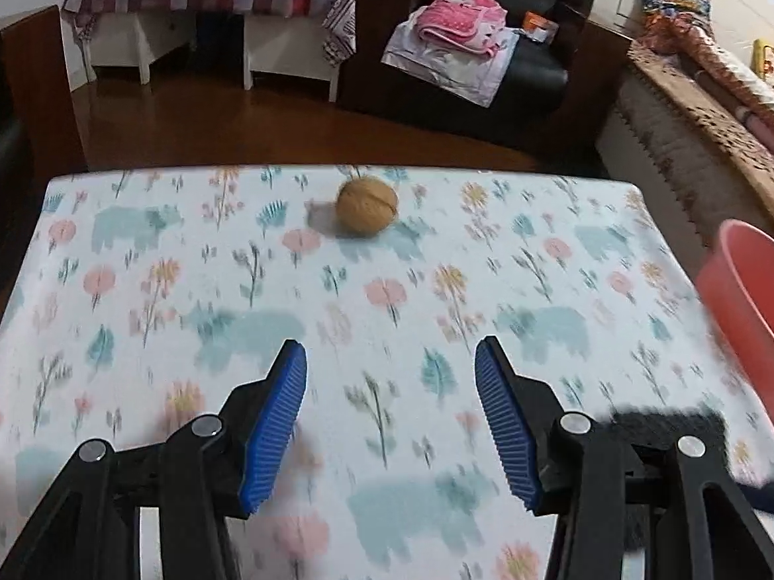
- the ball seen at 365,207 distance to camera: 24 centimeters
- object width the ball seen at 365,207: 4 centimeters
